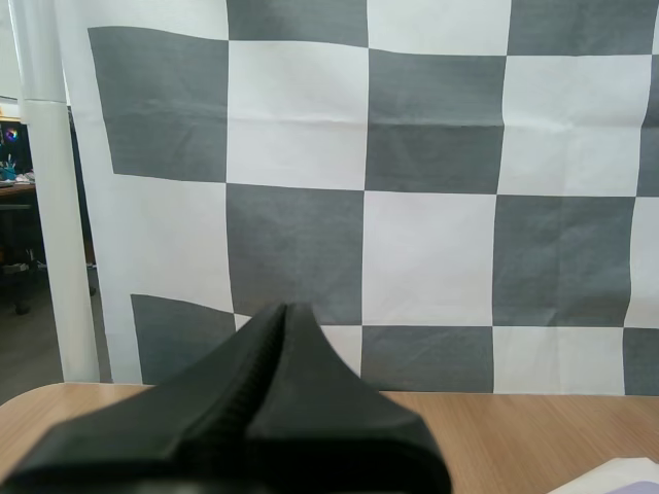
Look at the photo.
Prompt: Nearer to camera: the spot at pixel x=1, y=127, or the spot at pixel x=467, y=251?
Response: spot at pixel x=467, y=251

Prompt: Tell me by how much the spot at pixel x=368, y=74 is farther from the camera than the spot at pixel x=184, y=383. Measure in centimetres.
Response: 35.7

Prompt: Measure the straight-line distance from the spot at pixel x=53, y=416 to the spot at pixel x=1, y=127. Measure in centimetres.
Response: 282.6

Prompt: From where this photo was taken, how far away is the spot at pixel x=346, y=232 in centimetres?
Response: 45.9

